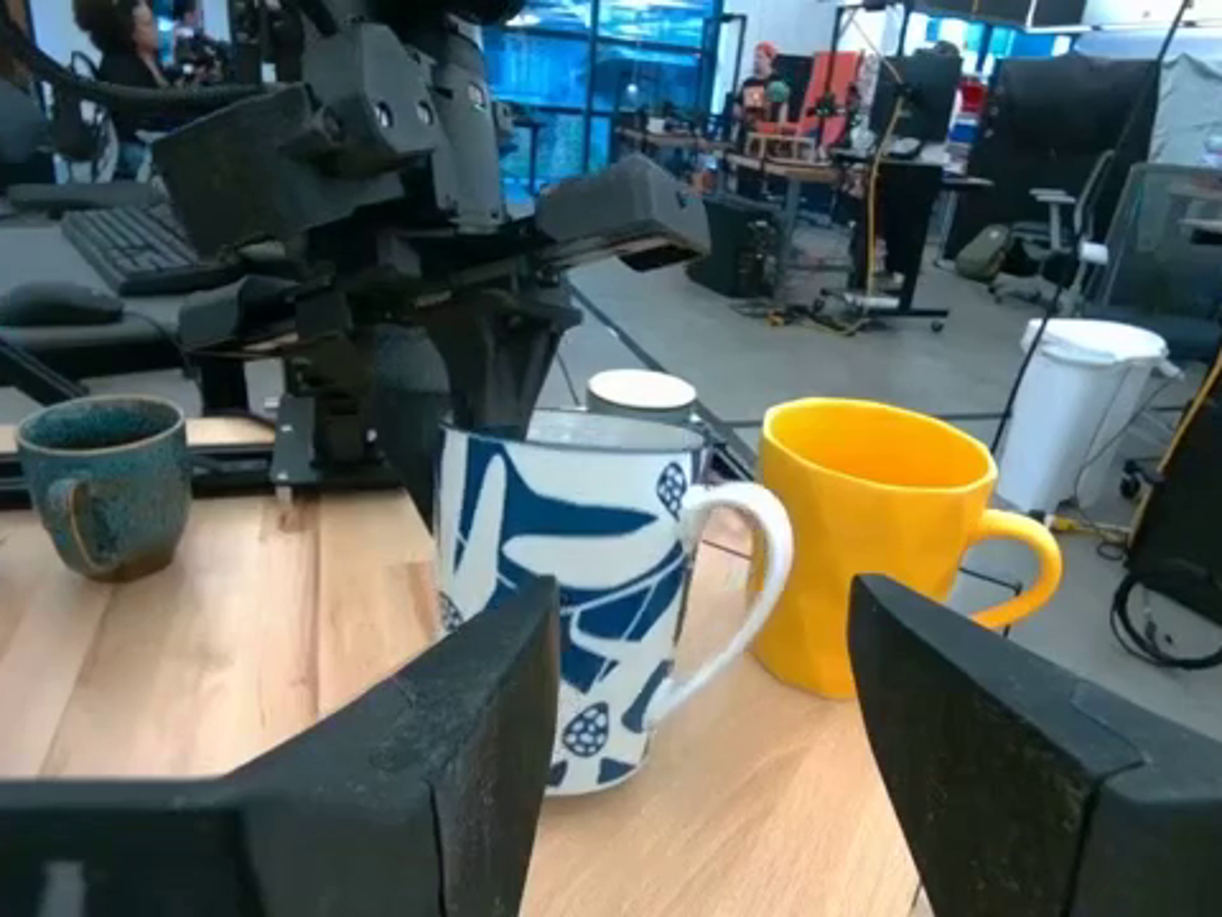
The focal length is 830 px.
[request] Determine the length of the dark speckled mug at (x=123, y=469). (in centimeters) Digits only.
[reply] 13.0
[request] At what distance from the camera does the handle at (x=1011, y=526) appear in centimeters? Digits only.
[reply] 29.5
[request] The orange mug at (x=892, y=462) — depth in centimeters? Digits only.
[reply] 34.5
